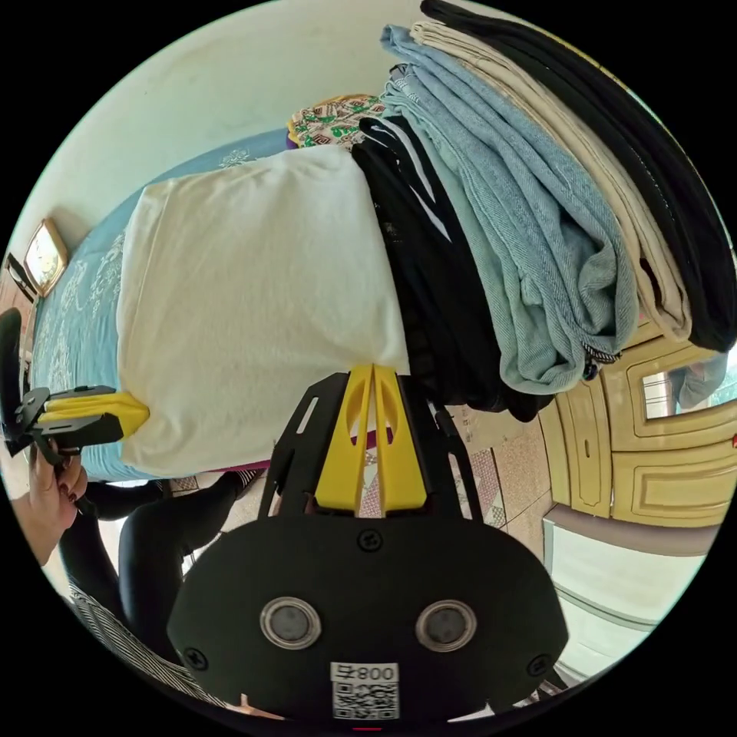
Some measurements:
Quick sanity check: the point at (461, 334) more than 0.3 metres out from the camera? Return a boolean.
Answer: false
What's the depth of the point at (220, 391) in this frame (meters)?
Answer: Roughly 0.150 metres from the viewpoint.
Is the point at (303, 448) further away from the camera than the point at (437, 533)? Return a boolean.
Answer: true
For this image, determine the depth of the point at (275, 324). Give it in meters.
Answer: Its depth is about 0.159 metres.
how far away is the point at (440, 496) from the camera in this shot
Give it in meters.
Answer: Approximately 0.060 metres.
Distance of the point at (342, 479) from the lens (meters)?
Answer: I'd estimate 0.065 metres.
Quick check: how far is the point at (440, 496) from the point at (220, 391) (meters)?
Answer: Straight line: 0.170 metres.
